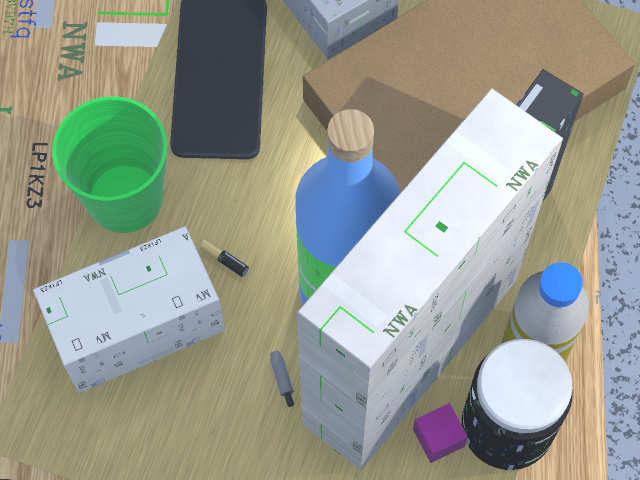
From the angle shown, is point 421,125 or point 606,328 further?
point 606,328

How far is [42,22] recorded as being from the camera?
4.484ft

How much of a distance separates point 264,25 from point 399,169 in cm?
19.8

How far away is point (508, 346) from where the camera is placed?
1126 mm

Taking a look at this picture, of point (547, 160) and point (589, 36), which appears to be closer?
point (547, 160)

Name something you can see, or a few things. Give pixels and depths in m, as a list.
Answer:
- battery [224, 257]: 1.271 m
- bottle [550, 308]: 1.121 m

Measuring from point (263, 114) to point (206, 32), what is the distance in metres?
0.092

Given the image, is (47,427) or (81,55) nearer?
(47,427)

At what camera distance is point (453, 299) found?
3.481ft

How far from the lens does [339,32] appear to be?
1319 mm

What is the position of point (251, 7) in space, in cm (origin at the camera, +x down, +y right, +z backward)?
(-20.6, -6.1, -136.2)

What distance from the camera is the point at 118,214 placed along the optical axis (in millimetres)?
1233

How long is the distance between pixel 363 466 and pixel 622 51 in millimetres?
414

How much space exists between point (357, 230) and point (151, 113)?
23.8 centimetres

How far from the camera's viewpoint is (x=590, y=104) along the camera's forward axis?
4.310 ft

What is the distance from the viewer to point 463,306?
111.9 centimetres

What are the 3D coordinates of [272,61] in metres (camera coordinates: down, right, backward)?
(-0.157, -0.042, -1.351)

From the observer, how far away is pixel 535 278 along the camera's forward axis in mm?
1143
